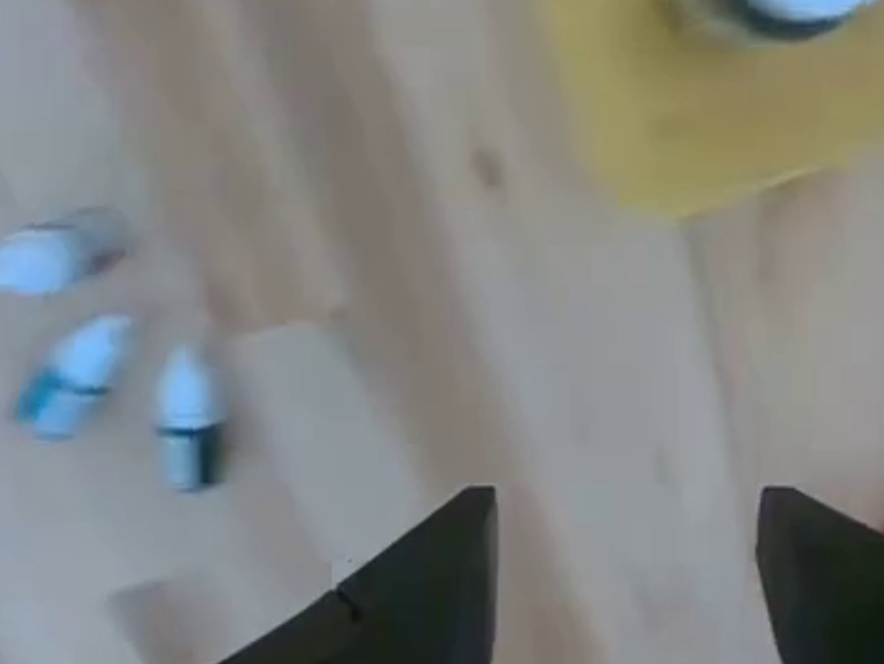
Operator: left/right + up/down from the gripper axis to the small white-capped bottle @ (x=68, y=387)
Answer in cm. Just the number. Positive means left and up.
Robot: (16.5, -3.6)
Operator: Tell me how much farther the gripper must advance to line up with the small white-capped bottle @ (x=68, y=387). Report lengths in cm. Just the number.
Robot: 13.9
